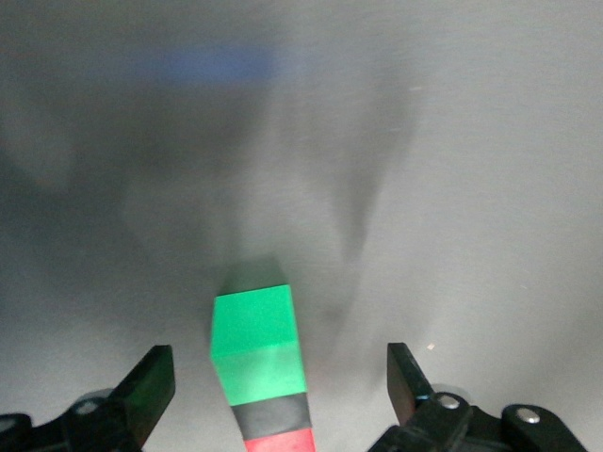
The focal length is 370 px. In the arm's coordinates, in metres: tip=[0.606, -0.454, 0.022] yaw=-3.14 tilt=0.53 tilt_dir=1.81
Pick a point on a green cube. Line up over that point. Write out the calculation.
Green cube: at (256, 353)
Spot straight below the gripper: (281, 368)
Offset right in the picture: about -0.009 m
Offset up in the picture: about 0.022 m
Picture right, in the arm's axes = (cos(yaw), sin(yaw)) = (cos(-3.14), sin(-3.14)) = (-1.000, -0.002)
Picture up, in the arm's axes = (-sin(yaw), cos(yaw)) = (0.002, -1.000)
Move = offset right * picture right + offset up * picture up = -0.009 * (-1.000, -0.002) + 0.022 * (0.002, -1.000) = (0.009, -0.022) m
New position = tip + move = (0.606, -0.454) + (0.009, -0.022) = (0.615, -0.476) m
Length of the move = sqrt(0.009^2 + (-0.022)^2) = 0.024 m
Already lined up (within 0.02 m)? 0.024 >= 0.02, so no
